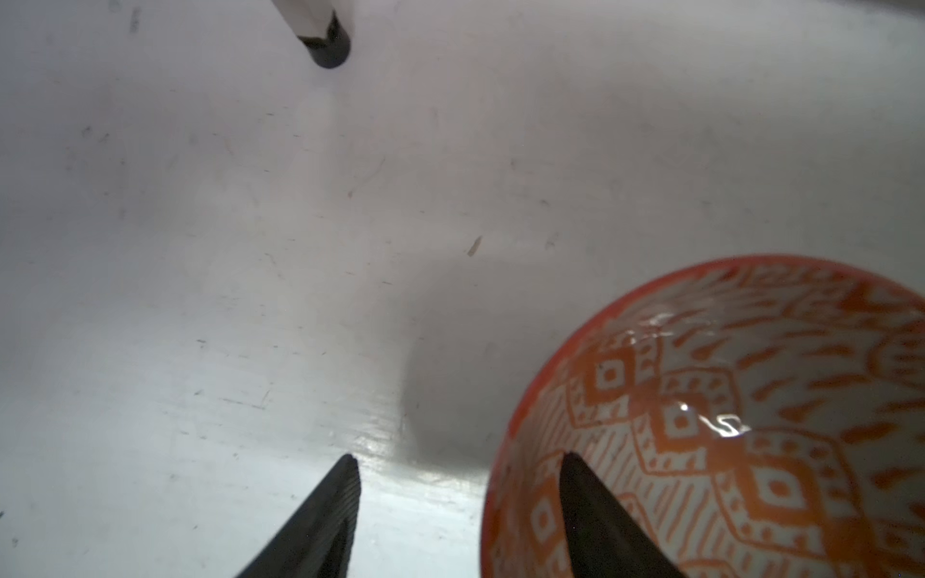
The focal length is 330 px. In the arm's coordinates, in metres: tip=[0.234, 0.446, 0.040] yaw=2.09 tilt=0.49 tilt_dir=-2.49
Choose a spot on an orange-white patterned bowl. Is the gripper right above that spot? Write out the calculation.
Orange-white patterned bowl: at (725, 415)
Going straight down, the gripper lands at: (462, 428)
Gap right in the image ≈ 0.086 m
Gap up in the image ≈ 0.012 m
Image right, in the arm's axes = (cos(yaw), sin(yaw)) = (cos(2.09), sin(2.09)) = (-0.496, 0.868)
Image up, in the arm's axes = (-sin(yaw), cos(yaw)) = (-0.868, -0.496)
Move = gap right · image right + gap up · image up = 0.086 · (-0.496, 0.868) + 0.012 · (-0.868, -0.496) = (-0.053, 0.069) m
Goal = tip + move = (0.234, 0.446) + (-0.053, 0.069) = (0.181, 0.515) m
Distance to move = √((-0.053)² + 0.069²) = 0.087 m
Lined up (within 0.02 m)? 0.087 ≥ 0.02, so no
